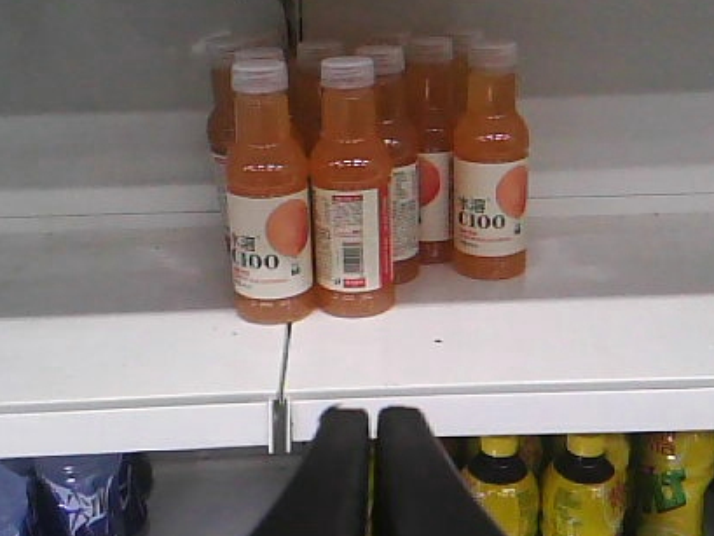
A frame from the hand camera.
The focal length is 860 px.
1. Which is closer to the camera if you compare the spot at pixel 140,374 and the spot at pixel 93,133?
Looks like the spot at pixel 140,374.
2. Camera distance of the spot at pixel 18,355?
I'd estimate 64.0 centimeters.
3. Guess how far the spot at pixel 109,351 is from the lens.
Its depth is about 63.9 centimeters.
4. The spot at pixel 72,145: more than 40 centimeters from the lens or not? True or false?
true
